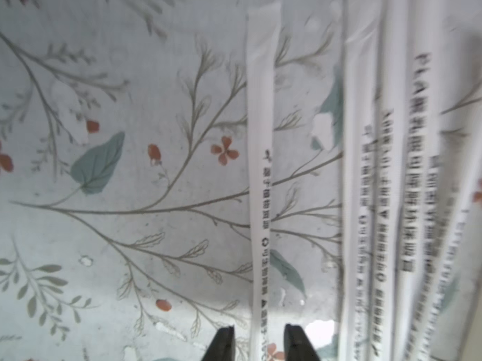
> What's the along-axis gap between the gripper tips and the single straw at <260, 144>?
4.3 cm
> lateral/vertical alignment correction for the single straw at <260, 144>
left 0.2 cm; up 6.4 cm
